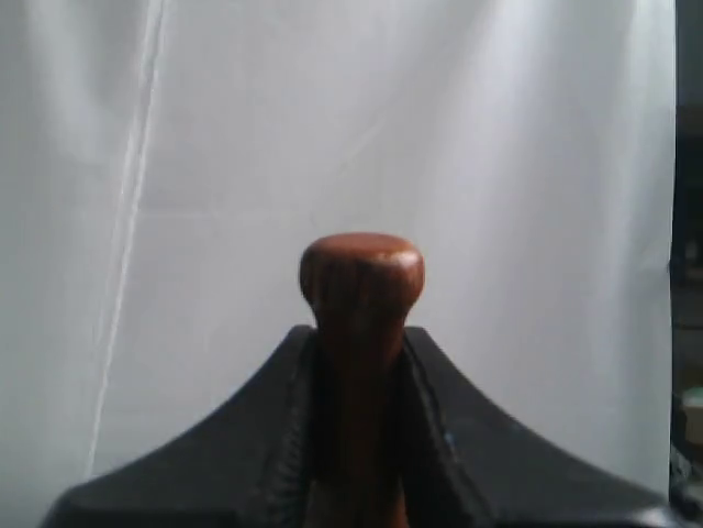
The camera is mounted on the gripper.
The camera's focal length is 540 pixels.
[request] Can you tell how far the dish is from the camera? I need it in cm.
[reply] not in view
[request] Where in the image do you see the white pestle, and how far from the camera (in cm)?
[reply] white pestle not visible
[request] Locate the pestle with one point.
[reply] (361, 276)
